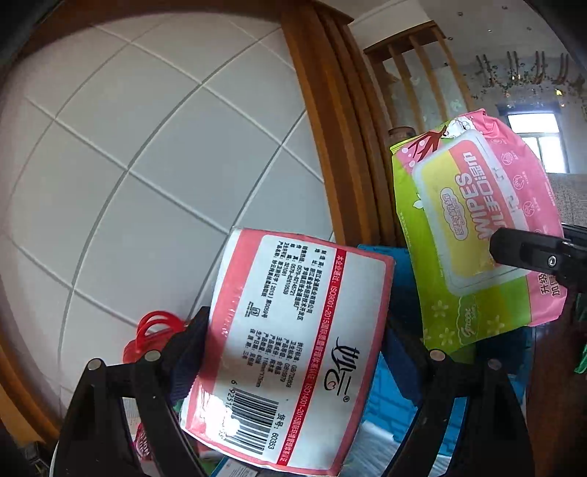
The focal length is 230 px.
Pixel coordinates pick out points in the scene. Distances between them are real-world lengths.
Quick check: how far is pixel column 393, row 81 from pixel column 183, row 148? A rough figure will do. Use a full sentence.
Between pixel column 393, row 81 and pixel column 183, row 148, the distance is 168 cm.
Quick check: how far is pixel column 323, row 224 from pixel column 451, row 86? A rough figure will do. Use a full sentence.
Between pixel column 323, row 224 and pixel column 451, row 86, the distance is 134 cm.
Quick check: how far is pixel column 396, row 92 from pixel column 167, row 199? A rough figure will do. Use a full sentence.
Between pixel column 396, row 92 and pixel column 167, row 199, the distance is 168 cm.
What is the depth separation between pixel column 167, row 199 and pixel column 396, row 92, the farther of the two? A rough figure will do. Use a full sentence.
The extra depth of pixel column 396, row 92 over pixel column 167, row 199 is 66 cm.
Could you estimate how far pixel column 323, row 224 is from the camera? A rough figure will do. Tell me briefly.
The scene depth at pixel column 323, row 224 is 95 cm.
